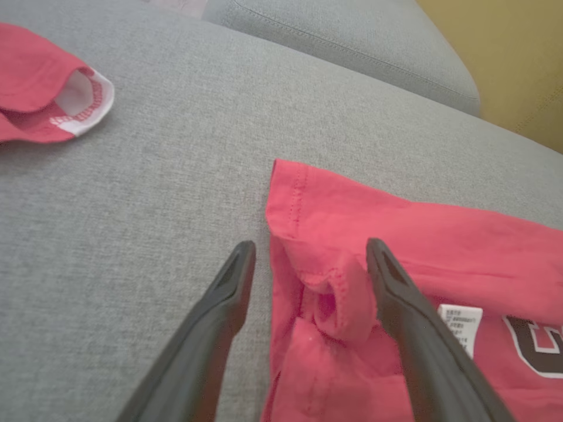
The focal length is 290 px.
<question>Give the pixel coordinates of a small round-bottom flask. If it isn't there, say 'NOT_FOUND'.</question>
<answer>NOT_FOUND</answer>
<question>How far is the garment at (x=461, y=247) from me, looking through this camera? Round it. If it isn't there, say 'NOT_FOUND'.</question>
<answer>About 15cm.</answer>
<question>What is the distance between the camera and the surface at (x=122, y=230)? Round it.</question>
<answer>About 13cm.</answer>
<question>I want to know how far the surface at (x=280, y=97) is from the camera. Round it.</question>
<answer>About 22cm.</answer>
